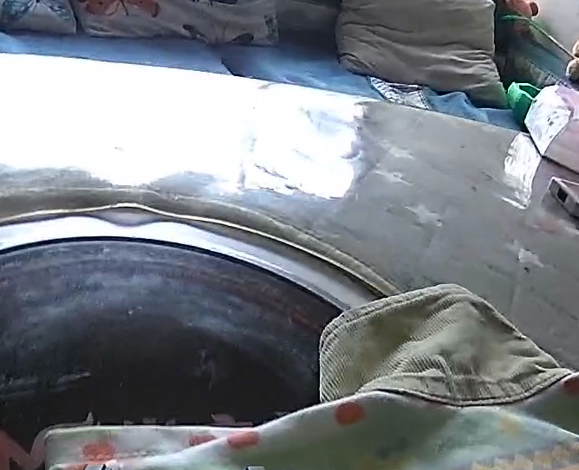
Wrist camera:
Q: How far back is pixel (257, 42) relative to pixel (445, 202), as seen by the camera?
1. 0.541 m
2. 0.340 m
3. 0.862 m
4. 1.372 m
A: 4
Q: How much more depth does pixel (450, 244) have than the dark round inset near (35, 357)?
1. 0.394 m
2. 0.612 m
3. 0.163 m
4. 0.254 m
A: 3
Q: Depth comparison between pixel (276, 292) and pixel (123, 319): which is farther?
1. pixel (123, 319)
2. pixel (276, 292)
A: 2
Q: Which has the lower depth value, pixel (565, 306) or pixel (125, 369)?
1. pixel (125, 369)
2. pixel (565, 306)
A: 1
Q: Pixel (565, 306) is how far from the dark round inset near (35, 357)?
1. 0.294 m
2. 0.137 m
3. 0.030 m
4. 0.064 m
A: 1
